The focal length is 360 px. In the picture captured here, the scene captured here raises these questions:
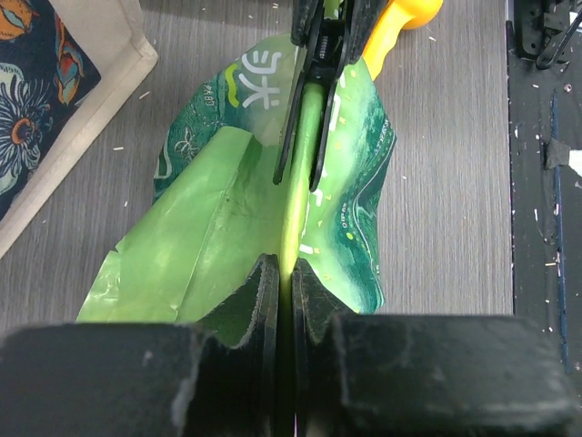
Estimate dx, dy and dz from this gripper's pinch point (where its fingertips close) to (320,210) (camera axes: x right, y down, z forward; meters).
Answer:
(0.017, -0.023, 0.027)

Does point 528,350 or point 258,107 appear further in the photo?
point 258,107

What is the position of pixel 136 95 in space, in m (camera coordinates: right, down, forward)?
(-0.131, -0.106, 0.299)

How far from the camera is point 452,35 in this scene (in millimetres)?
386

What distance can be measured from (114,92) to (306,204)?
0.772 ft

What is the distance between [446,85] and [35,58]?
0.360m

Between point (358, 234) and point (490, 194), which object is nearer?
point (358, 234)

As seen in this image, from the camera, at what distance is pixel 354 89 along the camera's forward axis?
0.199m

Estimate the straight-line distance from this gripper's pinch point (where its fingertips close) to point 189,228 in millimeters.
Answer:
46

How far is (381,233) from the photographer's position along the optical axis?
340 mm

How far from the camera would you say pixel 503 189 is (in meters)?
0.379

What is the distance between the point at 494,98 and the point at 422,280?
0.220 meters

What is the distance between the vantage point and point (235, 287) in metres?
0.146

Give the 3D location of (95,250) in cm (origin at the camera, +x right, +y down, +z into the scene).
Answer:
(-15.4, 2.4, 27.9)

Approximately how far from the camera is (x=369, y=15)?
0.391 ft

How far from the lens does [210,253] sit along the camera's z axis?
15.6 centimetres

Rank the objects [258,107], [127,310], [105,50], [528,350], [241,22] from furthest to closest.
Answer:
1. [241,22]
2. [105,50]
3. [258,107]
4. [127,310]
5. [528,350]

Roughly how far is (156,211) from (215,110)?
2.70 inches

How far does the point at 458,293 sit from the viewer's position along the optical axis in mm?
353

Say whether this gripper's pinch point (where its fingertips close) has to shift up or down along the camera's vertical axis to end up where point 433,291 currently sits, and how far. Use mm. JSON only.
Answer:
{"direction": "down", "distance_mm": 51}

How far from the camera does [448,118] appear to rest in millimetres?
372

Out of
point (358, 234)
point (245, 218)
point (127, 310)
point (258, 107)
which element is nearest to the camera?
point (127, 310)

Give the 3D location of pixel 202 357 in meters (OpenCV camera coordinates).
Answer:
(-0.009, 0.014, 0.036)

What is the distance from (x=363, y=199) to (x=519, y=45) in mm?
330

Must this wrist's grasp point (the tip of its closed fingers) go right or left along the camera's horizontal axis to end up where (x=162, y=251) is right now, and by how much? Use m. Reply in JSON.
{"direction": "left", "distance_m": 0.053}

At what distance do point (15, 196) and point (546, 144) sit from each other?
19.87 inches

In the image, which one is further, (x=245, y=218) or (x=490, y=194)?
(x=490, y=194)
